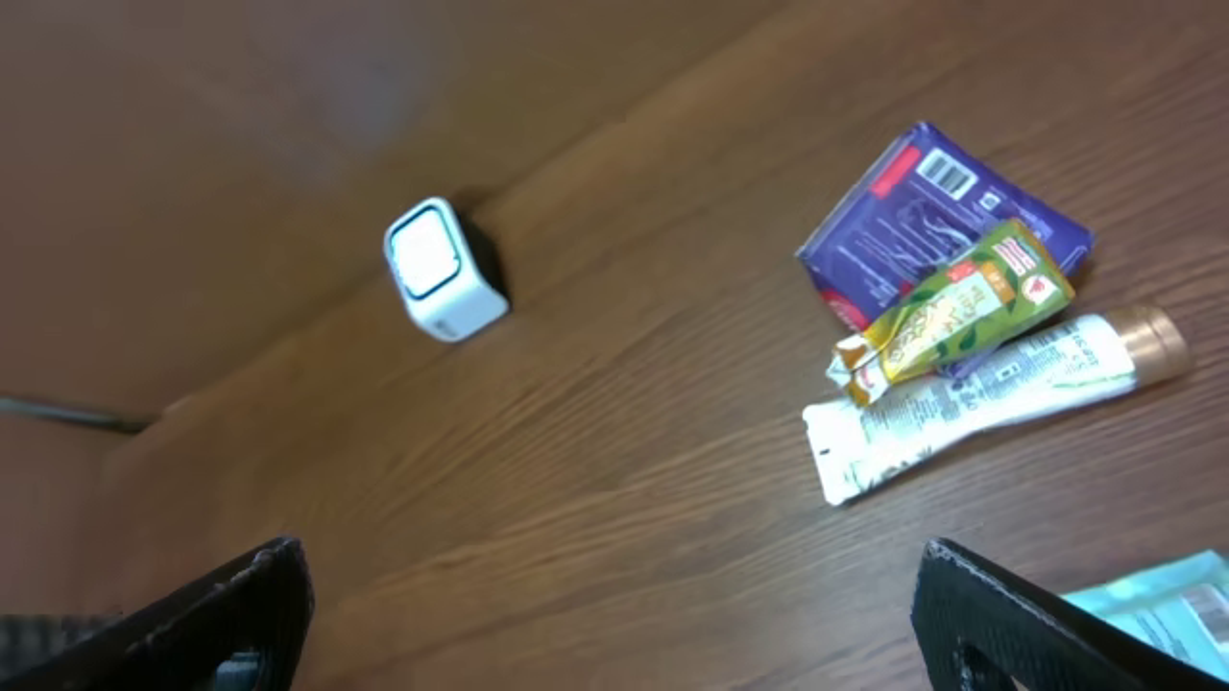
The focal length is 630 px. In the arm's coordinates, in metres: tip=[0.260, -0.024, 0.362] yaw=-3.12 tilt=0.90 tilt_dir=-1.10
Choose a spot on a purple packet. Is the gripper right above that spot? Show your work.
Purple packet: at (928, 200)
Spot straight below the gripper: (888, 574)
Gap right in the picture ≈ 0.061 m
Gap up in the picture ≈ 0.224 m
Picture right, in the arm's axes = (cos(yaw), sin(yaw)) = (cos(-3.12), sin(-3.12)) = (-1.000, -0.022)
Picture up, in the arm's axes = (-sin(yaw), cos(yaw)) = (0.022, -1.000)
Move = gap right * picture right + gap up * picture up = 0.061 * (-1.000, -0.022) + 0.224 * (0.022, -1.000) = (-0.056, -0.225) m
Target = tip + move = (0.260, -0.024) + (-0.056, -0.225) = (0.204, -0.249) m
Distance to move = sqrt((-0.056)^2 + (-0.225)^2) = 0.232 m
Lined up (within 0.02 m)? 0.232 >= 0.02, so no
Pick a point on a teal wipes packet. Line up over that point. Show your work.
Teal wipes packet: at (1162, 603)
Spot straight below the gripper: (888, 574)
Gap right in the picture ≈ 0.129 m
Gap up in the picture ≈ -0.013 m
Picture right, in the arm's axes = (cos(yaw), sin(yaw)) = (cos(-3.12), sin(-3.12)) = (-1.000, -0.022)
Picture up, in the arm's axes = (-sin(yaw), cos(yaw)) = (0.022, -1.000)
Move = gap right * picture right + gap up * picture up = 0.129 * (-1.000, -0.022) + (-0.013) * (0.022, -1.000) = (-0.129, 0.010) m
Target = tip + move = (0.260, -0.024) + (-0.129, 0.010) = (0.131, -0.014) m
Distance to move = sqrt((-0.129)^2 + 0.010^2) = 0.129 m
Already lined up (within 0.02 m)? 0.129 >= 0.02, so no
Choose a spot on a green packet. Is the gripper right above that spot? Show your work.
Green packet: at (1001, 288)
Spot straight below the gripper: (888, 574)
Gap right in the picture ≈ 0.087 m
Gap up in the picture ≈ 0.150 m
Picture right, in the arm's axes = (cos(yaw), sin(yaw)) = (cos(-3.12), sin(-3.12)) = (-1.000, -0.022)
Picture up, in the arm's axes = (-sin(yaw), cos(yaw)) = (0.022, -1.000)
Move = gap right * picture right + gap up * picture up = 0.087 * (-1.000, -0.022) + 0.150 * (0.022, -1.000) = (-0.084, -0.152) m
Target = tip + move = (0.260, -0.024) + (-0.084, -0.152) = (0.176, -0.176) m
Distance to move = sqrt((-0.084)^2 + (-0.152)^2) = 0.174 m
Lined up (within 0.02 m)? 0.174 >= 0.02, so no
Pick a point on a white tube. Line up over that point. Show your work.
White tube: at (1099, 356)
Spot straight below the gripper: (888, 574)
Gap right in the picture ≈ 0.130 m
Gap up in the picture ≈ 0.115 m
Picture right, in the arm's axes = (cos(yaw), sin(yaw)) = (cos(-3.12), sin(-3.12)) = (-1.000, -0.022)
Picture up, in the arm's axes = (-sin(yaw), cos(yaw)) = (0.022, -1.000)
Move = gap right * picture right + gap up * picture up = 0.130 * (-1.000, -0.022) + 0.115 * (0.022, -1.000) = (-0.127, -0.118) m
Target = tip + move = (0.260, -0.024) + (-0.127, -0.118) = (0.133, -0.142) m
Distance to move = sqrt((-0.127)^2 + (-0.118)^2) = 0.173 m
Already lined up (within 0.02 m)? 0.173 >= 0.02, so no
